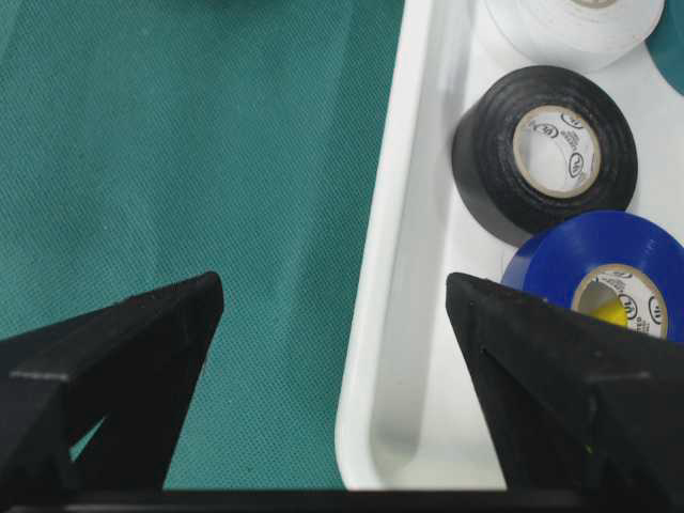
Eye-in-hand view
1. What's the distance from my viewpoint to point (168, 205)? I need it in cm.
24.7 cm
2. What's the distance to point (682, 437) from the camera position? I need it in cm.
7.8 cm
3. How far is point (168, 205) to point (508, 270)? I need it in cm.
12.6 cm
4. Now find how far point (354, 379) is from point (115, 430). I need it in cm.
10.0 cm
